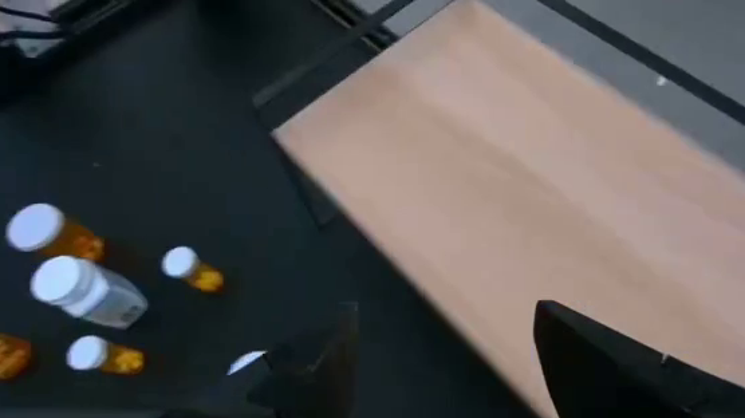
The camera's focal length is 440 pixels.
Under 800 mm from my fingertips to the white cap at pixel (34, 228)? Yep
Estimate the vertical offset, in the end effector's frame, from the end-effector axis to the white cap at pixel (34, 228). 69 mm down
